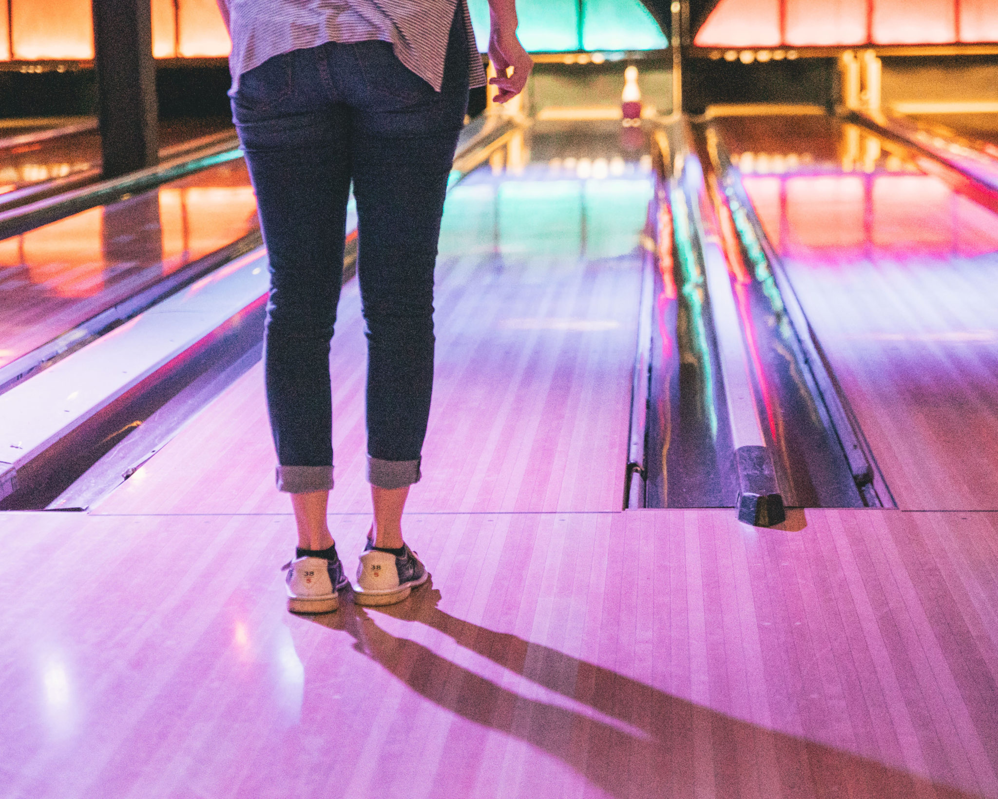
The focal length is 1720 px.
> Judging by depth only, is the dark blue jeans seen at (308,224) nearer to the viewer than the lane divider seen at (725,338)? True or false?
True
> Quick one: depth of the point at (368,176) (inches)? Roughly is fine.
The z-distance from the camera to the point at (368,176) is 116 in.
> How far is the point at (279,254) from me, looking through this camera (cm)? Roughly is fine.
From the lens, the point at (279,254) is about 299 cm away.
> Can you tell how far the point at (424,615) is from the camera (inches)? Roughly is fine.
The distance from the camera to the point at (424,615) is 120 in.
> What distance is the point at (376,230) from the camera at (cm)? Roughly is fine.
The range from the camera to the point at (376,230) is 298 cm.
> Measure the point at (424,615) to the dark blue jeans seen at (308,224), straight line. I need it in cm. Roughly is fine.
The point at (424,615) and the dark blue jeans seen at (308,224) are 72 cm apart.
